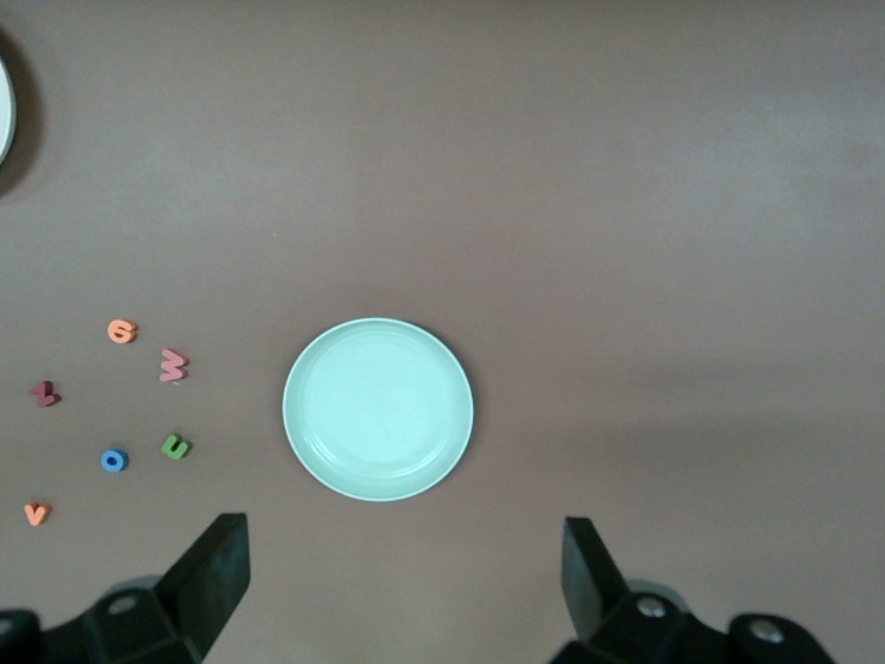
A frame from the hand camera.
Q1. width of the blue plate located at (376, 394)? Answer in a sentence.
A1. The breadth of the blue plate located at (376, 394) is about 0.197 m.

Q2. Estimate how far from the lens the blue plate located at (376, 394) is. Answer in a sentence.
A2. Seen from the camera, the blue plate located at (376, 394) lies at a depth of 0.574 m.

